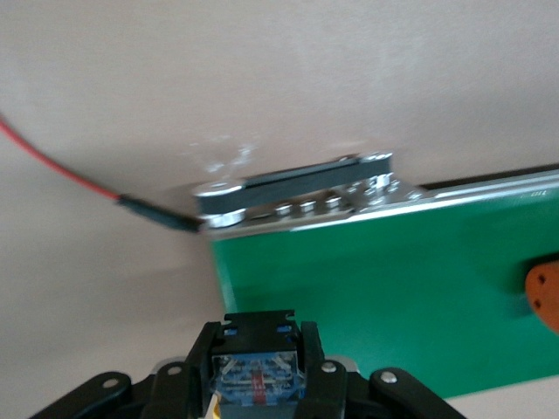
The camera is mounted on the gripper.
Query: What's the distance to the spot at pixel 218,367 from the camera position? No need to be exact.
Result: About 5 inches.
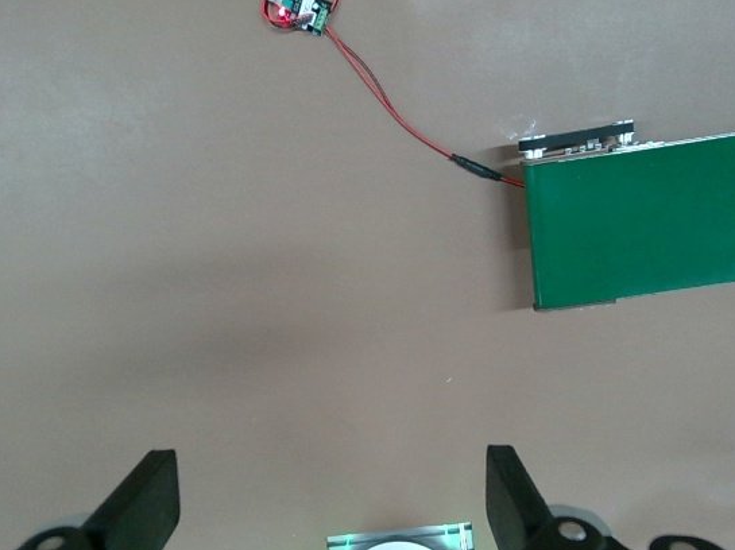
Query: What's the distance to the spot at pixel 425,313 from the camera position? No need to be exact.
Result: About 24 inches.
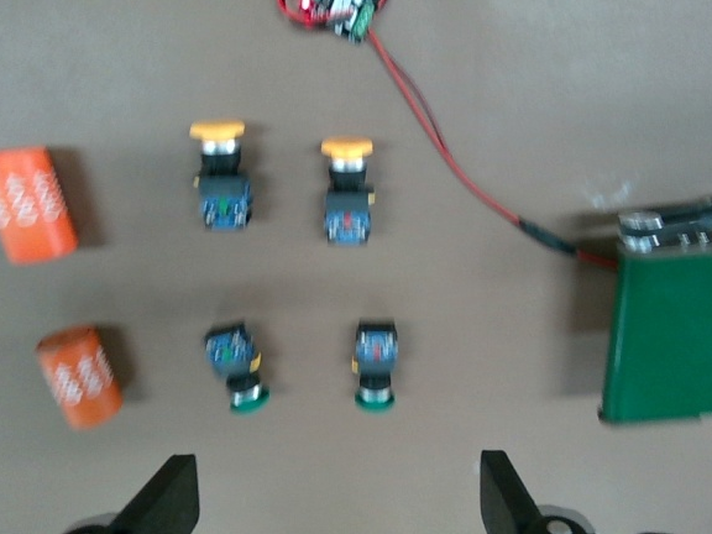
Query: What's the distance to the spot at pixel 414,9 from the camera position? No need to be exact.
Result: About 14 inches.
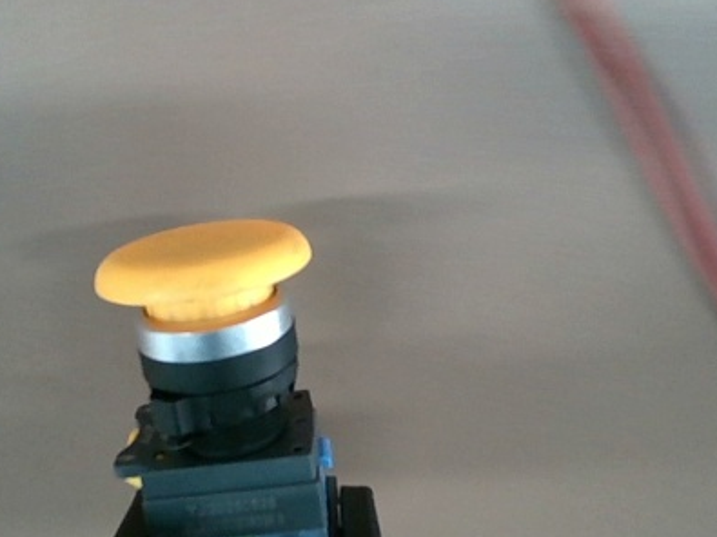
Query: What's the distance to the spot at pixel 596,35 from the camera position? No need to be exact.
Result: About 7 inches.
